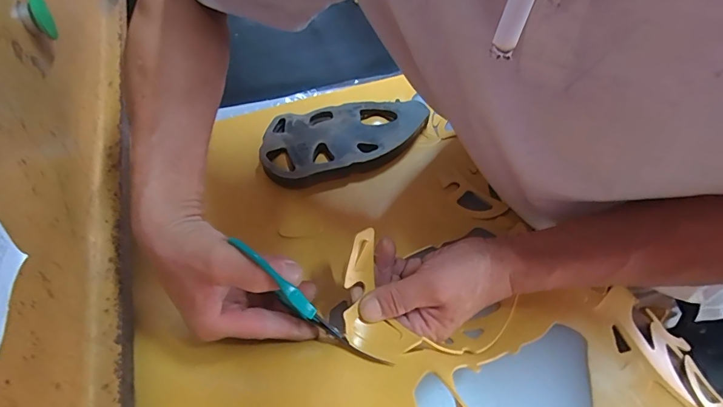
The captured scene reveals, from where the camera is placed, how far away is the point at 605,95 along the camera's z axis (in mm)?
247

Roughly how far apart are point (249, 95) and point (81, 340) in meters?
0.454

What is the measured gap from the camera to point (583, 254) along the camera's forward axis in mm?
315

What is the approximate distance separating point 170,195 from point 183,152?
3.8 centimetres

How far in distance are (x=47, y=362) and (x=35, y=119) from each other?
0.637 feet

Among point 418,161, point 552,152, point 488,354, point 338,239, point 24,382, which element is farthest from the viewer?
point 418,161

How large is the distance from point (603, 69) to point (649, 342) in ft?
0.961

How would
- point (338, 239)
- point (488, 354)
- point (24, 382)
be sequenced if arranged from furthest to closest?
point (338, 239) > point (488, 354) > point (24, 382)

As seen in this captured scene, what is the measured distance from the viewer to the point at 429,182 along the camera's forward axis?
1.637 feet

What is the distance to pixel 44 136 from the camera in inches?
13.32

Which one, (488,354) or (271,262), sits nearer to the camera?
(271,262)

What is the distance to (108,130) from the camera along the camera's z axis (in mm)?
468

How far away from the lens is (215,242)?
0.977 feet

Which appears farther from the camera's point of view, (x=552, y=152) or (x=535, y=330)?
(x=535, y=330)

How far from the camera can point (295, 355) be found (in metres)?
0.322

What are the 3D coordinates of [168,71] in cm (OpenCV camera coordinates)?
(-16.0, -10.9, 33.7)

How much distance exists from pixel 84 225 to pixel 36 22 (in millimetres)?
183

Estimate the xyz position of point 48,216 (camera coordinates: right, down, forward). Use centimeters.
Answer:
(-23.8, 1.0, 31.0)

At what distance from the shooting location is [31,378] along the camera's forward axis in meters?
0.245

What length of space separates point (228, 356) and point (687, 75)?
0.356m

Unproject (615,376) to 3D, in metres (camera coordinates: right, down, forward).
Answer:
(0.226, 0.153, 0.361)

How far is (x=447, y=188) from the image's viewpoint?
49.2cm

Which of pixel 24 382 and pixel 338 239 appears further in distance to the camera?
pixel 338 239
